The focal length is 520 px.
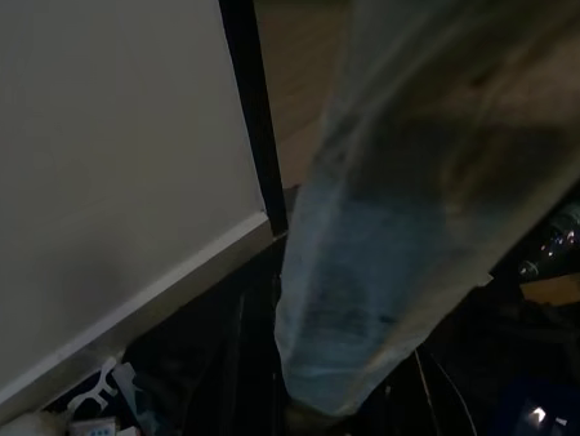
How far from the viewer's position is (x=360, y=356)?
0.060 meters

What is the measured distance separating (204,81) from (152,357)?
1.657 feet

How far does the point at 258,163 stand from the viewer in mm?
729

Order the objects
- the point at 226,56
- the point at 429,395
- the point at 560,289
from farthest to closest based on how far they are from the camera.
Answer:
the point at 560,289 → the point at 226,56 → the point at 429,395

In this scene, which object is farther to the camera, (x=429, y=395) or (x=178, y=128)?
(x=178, y=128)

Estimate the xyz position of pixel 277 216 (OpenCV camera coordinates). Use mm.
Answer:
(-21, -3, 870)

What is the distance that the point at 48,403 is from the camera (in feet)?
2.774

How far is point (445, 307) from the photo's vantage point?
0.059 meters

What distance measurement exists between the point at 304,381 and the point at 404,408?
0.014 m

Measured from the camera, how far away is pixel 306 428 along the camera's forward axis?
0.239 ft

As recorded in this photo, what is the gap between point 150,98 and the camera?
50.2 centimetres

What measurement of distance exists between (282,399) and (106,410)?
2.844 ft

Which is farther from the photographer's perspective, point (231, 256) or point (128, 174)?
point (231, 256)

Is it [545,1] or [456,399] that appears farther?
[456,399]

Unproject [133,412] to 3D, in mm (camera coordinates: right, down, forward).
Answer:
(-253, 313, 821)

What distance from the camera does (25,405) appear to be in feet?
2.654

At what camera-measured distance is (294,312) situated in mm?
61

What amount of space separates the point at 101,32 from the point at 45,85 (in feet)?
0.205

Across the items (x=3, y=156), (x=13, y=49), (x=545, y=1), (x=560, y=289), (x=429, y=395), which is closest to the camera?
(x=545, y=1)

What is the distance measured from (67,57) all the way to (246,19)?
0.541ft

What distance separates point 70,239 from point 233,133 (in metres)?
0.228

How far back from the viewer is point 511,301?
81.8 centimetres

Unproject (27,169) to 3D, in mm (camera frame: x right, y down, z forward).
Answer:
(-241, -45, 474)
